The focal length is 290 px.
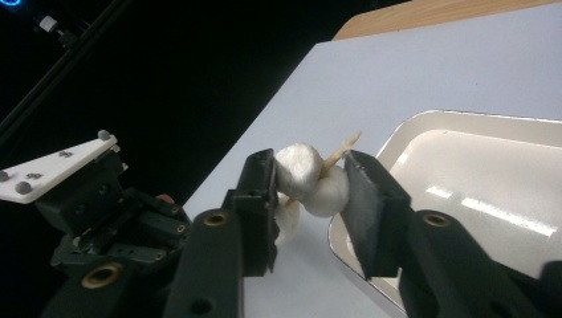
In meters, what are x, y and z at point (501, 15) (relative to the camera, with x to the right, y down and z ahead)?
(0.219, -0.143, 0.281)

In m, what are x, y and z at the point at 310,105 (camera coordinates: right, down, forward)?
(0.046, -0.082, 0.432)

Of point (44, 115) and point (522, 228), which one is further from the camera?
point (44, 115)

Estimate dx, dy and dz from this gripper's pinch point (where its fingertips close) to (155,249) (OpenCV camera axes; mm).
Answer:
(-93, 53, 81)

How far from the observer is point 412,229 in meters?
0.070

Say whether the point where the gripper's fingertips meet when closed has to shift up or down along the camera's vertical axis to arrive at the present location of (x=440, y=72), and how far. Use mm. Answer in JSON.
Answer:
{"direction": "up", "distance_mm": 98}

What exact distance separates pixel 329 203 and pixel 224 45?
1.086 m

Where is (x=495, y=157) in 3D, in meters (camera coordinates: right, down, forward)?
(0.154, -0.002, 0.205)

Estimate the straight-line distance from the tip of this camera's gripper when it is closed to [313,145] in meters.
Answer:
0.259

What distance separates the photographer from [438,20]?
1.237ft

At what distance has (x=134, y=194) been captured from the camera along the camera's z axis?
0.216 meters

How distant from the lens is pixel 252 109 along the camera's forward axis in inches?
46.44

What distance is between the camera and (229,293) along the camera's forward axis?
1.97 inches

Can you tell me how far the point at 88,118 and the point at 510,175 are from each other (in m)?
1.122

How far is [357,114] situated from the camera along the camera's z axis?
0.344 metres

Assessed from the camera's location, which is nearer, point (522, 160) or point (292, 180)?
point (292, 180)

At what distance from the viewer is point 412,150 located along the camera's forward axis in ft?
0.845

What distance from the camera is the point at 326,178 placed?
104 millimetres

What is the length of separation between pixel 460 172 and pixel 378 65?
8.15 inches

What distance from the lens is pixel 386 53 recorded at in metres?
0.378

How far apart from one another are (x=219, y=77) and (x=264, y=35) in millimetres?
245

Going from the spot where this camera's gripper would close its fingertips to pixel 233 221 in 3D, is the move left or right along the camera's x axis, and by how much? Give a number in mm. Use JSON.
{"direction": "left", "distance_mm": 20}

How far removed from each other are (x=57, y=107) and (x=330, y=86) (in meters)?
0.945

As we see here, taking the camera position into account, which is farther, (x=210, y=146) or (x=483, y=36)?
(x=210, y=146)

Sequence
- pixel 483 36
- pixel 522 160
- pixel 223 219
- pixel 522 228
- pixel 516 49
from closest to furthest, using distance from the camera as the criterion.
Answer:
pixel 223 219
pixel 522 228
pixel 522 160
pixel 516 49
pixel 483 36

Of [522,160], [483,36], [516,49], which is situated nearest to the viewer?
[522,160]

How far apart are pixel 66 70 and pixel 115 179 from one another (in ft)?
3.157
